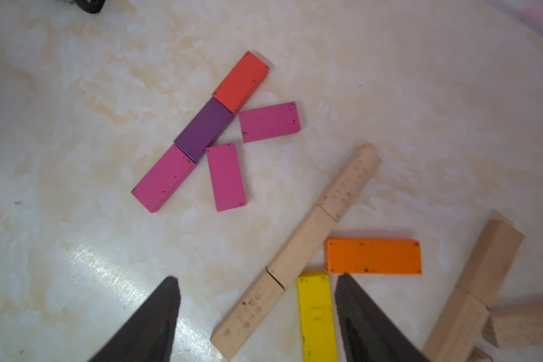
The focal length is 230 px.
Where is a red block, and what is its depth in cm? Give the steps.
Pixel: (240, 80)
Edge pixels: (223, 105), (260, 59)
Size in the image = sqrt((260 - 223)**2 + (105 - 59)**2) = 59 px
Physical size ~ 6.1 cm
Depth = focal length * physical size / size in the image = 230 * 6.1 / 59 = 23.8 cm
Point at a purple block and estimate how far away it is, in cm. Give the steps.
Pixel: (204, 130)
Edge pixels: (184, 153), (224, 106)
Size in the image = sqrt((224 - 184)**2 + (153 - 106)**2) = 62 px
Physical size ~ 6.0 cm
Depth = focal length * physical size / size in the image = 230 * 6.0 / 62 = 22.3 cm
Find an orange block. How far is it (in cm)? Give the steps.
Pixel: (372, 256)
Edge pixels: (324, 255), (421, 257)
Size in the image = sqrt((421 - 324)**2 + (257 - 255)**2) = 97 px
Physical size ~ 9.2 cm
Depth = focal length * physical size / size in the image = 230 * 9.2 / 97 = 21.8 cm
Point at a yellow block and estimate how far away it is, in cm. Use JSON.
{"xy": [315, 314], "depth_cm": 20.9}
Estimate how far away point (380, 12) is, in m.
0.271
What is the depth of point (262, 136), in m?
0.235
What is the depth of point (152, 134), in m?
0.246
